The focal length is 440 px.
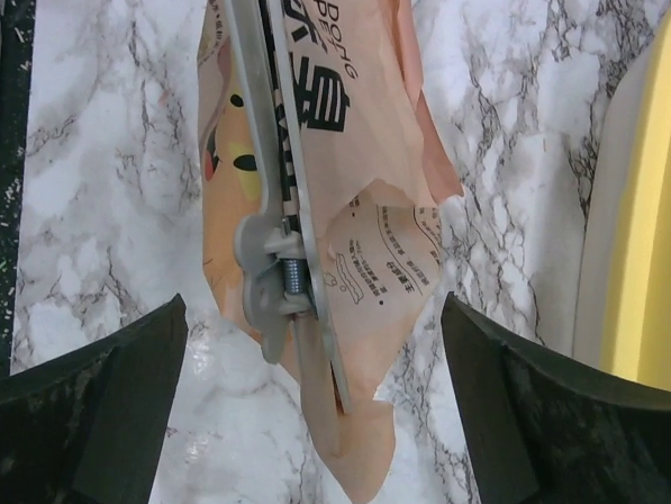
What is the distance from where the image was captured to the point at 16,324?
287 millimetres

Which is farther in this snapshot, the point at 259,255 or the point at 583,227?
the point at 583,227

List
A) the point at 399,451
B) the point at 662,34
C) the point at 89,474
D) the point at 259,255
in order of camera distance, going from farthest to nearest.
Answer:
1. the point at 399,451
2. the point at 662,34
3. the point at 259,255
4. the point at 89,474

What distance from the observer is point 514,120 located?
293 mm

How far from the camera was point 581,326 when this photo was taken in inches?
10.77

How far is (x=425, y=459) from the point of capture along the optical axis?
288mm

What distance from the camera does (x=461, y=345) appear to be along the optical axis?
0.128 m

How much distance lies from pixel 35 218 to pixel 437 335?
27.8 centimetres

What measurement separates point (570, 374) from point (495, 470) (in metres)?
0.034

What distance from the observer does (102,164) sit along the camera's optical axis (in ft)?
0.952

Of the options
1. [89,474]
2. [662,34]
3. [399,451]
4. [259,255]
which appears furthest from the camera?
[399,451]

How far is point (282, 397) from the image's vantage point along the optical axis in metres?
0.288

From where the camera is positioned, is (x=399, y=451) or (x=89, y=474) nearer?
(x=89, y=474)

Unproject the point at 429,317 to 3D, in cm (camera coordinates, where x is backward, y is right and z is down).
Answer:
(-29.0, 6.2, 4.3)

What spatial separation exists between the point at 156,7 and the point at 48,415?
0.299m

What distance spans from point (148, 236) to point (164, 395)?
0.608 ft

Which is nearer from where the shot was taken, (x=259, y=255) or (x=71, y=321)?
(x=259, y=255)

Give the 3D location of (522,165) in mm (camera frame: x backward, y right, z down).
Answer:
(-292, 124, -57)

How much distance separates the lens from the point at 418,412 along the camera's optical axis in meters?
0.289

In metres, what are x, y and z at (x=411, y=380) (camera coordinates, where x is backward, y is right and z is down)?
(-0.289, 0.050, 0.084)

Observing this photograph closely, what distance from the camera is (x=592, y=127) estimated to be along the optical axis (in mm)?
293

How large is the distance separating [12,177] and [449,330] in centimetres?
31.7

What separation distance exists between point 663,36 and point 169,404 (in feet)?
0.871
